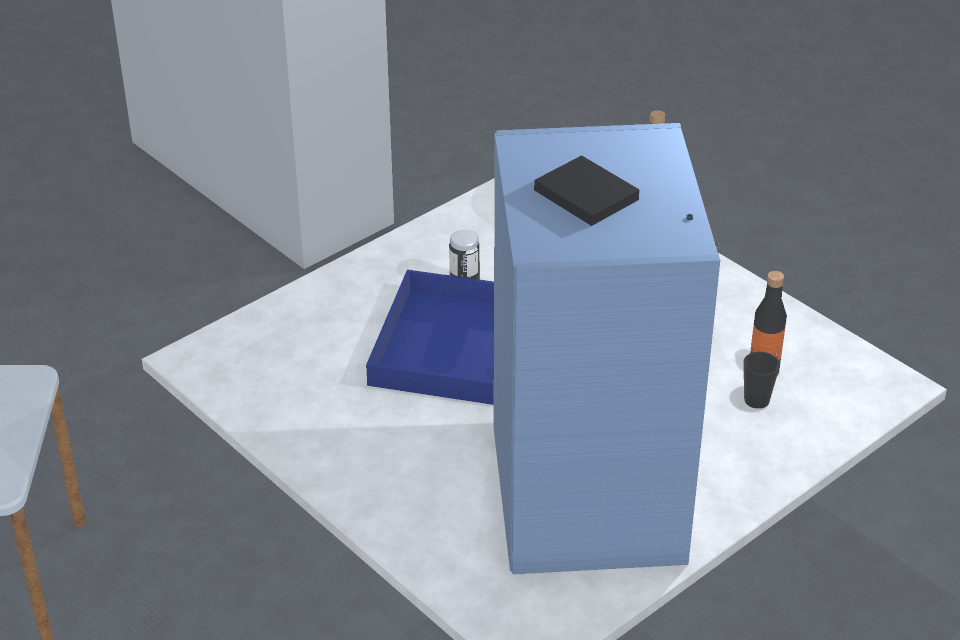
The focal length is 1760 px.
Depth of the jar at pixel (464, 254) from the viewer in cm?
approx. 354 centimeters
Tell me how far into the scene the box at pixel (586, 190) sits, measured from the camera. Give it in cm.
approx. 272 centimeters
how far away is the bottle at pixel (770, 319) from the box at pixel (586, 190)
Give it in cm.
approx. 73 centimeters
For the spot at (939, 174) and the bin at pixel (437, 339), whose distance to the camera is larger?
the spot at (939, 174)
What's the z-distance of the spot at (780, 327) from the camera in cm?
approx. 333 centimeters
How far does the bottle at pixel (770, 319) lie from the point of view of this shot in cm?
approx. 332 centimeters
